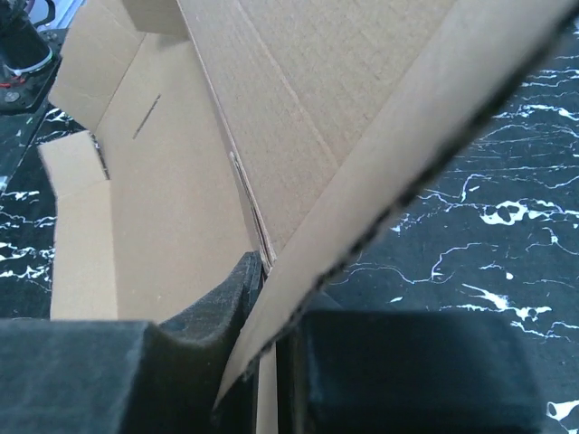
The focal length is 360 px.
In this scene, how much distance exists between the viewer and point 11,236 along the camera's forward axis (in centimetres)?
36.0

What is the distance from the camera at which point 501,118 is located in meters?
0.39

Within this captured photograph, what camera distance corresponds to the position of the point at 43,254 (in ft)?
1.13

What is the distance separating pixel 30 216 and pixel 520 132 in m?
0.53

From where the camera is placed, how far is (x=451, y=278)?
0.961 feet

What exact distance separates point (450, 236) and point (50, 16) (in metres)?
0.69

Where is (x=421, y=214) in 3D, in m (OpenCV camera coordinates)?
(0.121, -0.005, 0.329)

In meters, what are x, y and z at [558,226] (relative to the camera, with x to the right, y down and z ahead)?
(0.236, 0.005, 0.310)

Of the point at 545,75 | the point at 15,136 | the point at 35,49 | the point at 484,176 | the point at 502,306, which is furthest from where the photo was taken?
the point at 35,49

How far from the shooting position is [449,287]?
289mm

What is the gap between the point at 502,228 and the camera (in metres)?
0.31

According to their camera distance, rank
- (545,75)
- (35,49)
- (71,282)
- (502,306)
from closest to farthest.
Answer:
(502,306), (71,282), (545,75), (35,49)

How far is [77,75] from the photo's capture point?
0.35 m

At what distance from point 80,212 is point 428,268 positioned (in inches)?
13.40

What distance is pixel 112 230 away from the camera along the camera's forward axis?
33.9cm

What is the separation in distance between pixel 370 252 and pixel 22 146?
17.29 inches

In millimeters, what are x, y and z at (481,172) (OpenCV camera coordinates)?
(189, -47, 349)

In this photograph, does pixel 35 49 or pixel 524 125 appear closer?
pixel 524 125

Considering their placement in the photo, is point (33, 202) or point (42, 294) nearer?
point (42, 294)

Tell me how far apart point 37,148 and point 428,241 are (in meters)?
0.46

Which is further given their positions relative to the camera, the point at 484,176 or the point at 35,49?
the point at 35,49

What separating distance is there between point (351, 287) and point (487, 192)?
164 millimetres

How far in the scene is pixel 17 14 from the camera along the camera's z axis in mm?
464
